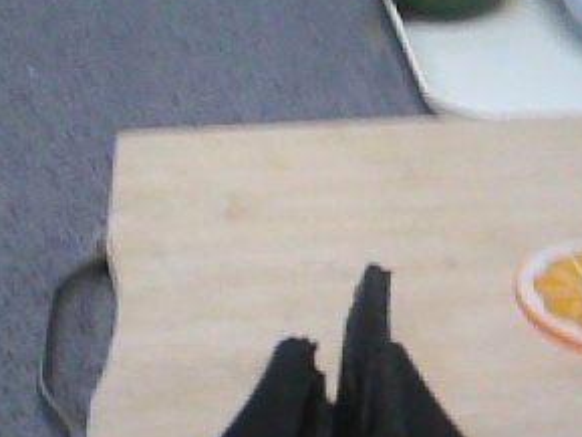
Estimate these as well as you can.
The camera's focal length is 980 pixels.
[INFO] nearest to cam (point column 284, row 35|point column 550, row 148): point column 550, row 148
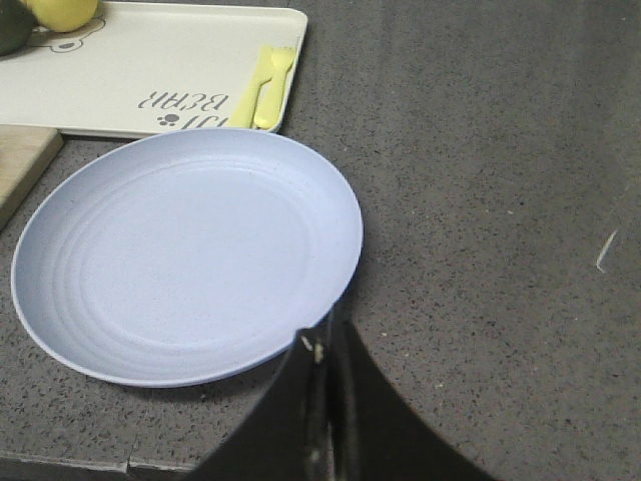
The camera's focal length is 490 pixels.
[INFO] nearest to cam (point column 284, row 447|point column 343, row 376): point column 284, row 447
